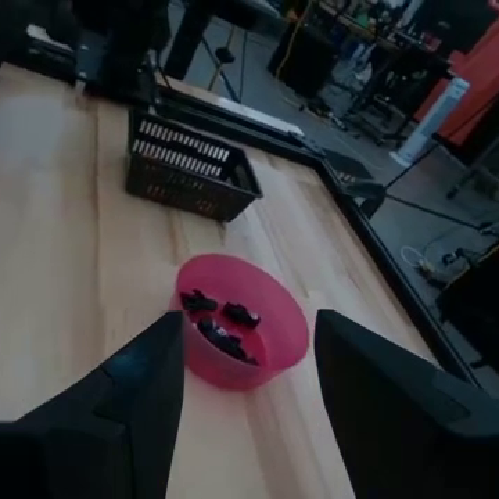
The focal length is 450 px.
the pink bowl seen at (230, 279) approach-axis distance ahead of gripper = 11.0 inches.
